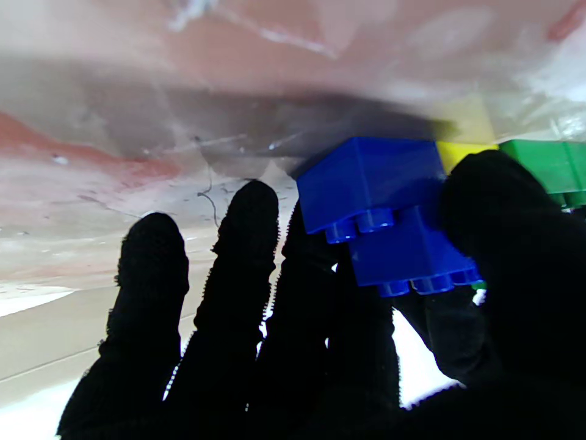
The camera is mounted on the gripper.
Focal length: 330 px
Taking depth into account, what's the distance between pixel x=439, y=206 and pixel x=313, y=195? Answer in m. 0.034 m.
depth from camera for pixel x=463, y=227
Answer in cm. 7.5 cm.
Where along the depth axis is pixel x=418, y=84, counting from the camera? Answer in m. 0.068 m.
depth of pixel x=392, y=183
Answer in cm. 8.6 cm.
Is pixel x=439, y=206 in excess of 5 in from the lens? Nope.
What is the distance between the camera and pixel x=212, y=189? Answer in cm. 10.7 cm.
